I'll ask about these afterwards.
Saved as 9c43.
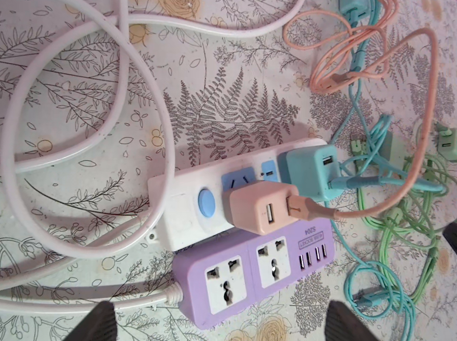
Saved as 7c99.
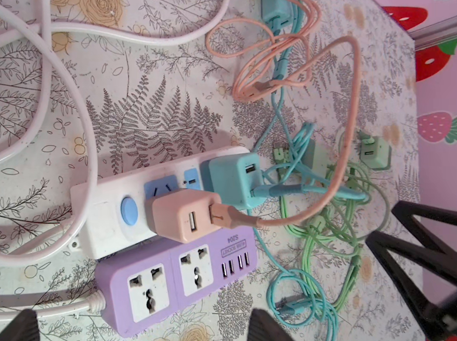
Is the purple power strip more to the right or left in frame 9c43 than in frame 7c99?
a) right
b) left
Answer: a) right
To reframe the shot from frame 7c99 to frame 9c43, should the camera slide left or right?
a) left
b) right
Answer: a) left
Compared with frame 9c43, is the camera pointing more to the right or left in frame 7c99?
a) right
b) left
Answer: a) right
